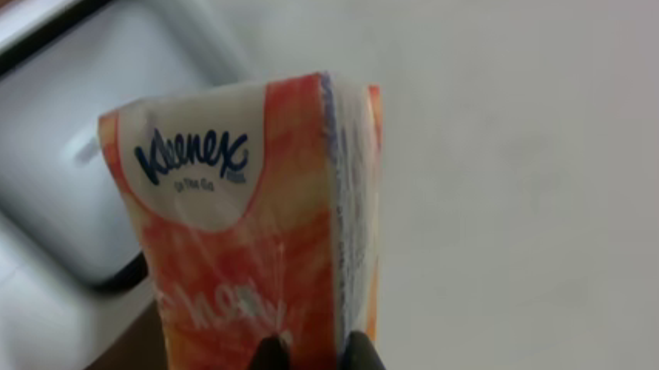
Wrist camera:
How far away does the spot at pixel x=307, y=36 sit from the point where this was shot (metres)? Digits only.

0.213

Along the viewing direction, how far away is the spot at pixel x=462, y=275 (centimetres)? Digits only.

25.3

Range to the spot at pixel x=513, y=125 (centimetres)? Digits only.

20.0

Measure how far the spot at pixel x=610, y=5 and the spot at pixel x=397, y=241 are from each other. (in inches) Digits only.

5.4

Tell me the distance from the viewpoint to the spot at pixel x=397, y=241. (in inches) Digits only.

10.1

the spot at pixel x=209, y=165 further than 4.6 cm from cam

yes

